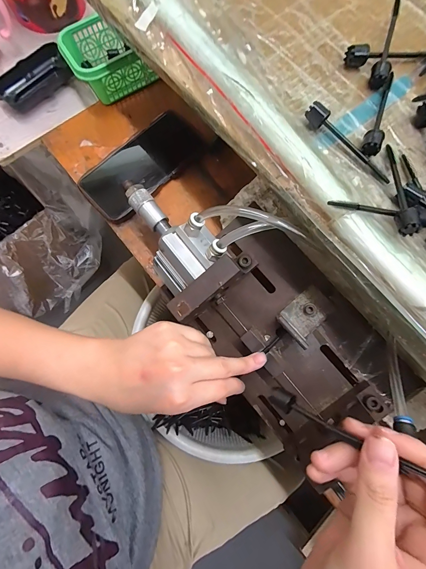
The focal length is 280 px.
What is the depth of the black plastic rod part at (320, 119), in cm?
22.9
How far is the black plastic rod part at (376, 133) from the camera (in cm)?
23.7
